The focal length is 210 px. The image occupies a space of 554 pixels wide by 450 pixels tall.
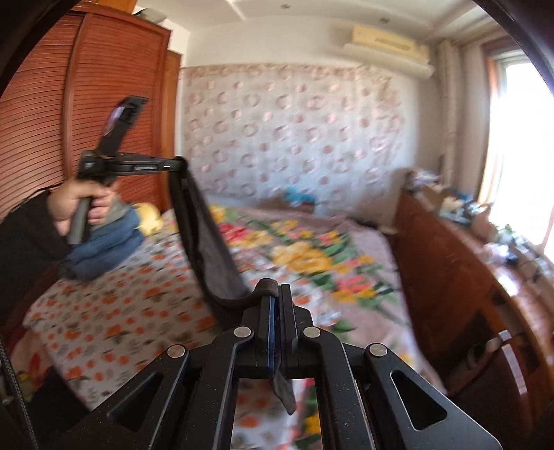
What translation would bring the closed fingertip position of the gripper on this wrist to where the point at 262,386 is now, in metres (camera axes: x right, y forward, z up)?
(-0.023, 0.152, -0.206)

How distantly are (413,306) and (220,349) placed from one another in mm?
1722

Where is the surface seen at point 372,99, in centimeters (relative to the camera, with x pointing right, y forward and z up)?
(94.7, 163.0, 133.9)

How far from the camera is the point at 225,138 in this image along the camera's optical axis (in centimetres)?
207.6

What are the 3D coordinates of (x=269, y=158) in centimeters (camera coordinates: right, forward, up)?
(-6.6, 210.8, 80.5)

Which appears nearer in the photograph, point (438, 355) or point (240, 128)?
point (438, 355)

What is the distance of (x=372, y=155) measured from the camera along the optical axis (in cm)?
189.1

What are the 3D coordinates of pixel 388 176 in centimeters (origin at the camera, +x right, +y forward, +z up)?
(117.6, 194.0, 62.3)

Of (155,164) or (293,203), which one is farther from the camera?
(293,203)

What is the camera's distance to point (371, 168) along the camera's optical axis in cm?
195.1

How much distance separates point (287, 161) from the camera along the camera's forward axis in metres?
2.10

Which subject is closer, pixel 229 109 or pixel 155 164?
pixel 155 164

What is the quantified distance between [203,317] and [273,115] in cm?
203.6

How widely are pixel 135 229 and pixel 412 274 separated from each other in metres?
1.82

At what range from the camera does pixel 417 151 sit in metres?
1.75

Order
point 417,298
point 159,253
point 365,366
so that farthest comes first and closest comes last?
point 417,298 → point 159,253 → point 365,366

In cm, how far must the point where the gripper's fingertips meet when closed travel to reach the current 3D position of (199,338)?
31.0

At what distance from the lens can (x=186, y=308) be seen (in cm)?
41.1

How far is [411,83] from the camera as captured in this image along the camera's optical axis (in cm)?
142.9

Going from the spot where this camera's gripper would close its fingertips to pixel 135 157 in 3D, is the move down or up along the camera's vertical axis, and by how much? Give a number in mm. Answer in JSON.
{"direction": "up", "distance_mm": 157}

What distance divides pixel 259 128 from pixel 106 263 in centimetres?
194.1

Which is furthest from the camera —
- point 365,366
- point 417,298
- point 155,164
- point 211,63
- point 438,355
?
point 211,63

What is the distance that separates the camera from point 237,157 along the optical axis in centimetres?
215.4

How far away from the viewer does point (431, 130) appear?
1603mm

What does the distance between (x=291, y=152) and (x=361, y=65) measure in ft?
4.04

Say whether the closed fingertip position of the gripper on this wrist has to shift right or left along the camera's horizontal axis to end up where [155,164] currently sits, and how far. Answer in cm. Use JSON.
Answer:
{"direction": "left", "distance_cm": 18.8}

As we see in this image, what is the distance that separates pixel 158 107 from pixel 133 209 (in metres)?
1.04
